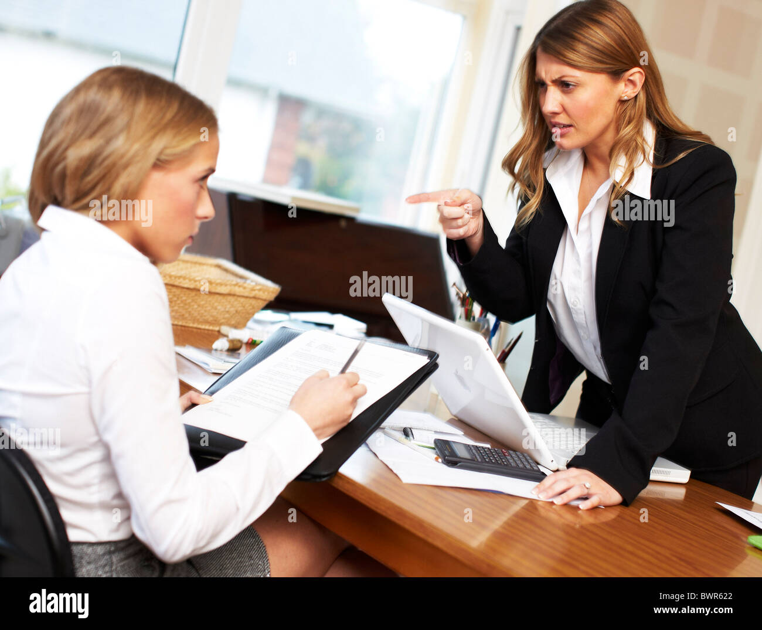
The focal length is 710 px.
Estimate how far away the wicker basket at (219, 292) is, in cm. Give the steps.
Opposite edges: (159, 272), (280, 289)
Real size ≈ 32.1 cm
Size in the image = √((280 − 159)² + (289 − 272)²) = 122 px
Depth = focal length × real size ÷ size in the image = 710 × 32.1 ÷ 122 = 186.8 cm
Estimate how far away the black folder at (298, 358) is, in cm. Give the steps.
Opposite edges: (190, 450), (437, 356)
Real size ≈ 37.5 cm
Size in the image = √((437 − 190)² + (450 − 356)²) = 264 px
Depth = focal length × real size ÷ size in the image = 710 × 37.5 ÷ 264 = 100.9 cm
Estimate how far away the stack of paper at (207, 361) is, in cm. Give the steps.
Opposite edges: (175, 352), (240, 360)
Real size ≈ 14.2 cm
Size in the image = √((240 − 175)² + (360 − 352)²) = 65 px
Depth = focal length × real size ÷ size in the image = 710 × 14.2 ÷ 65 = 155.1 cm
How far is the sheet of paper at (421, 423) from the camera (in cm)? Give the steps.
Opposite edges: (381, 424), (462, 432)
Real size ≈ 15.5 cm
Size in the image = √((462 − 381)² + (432 − 424)²) = 81 px
Depth = focal length × real size ÷ size in the image = 710 × 15.5 ÷ 81 = 135.9 cm
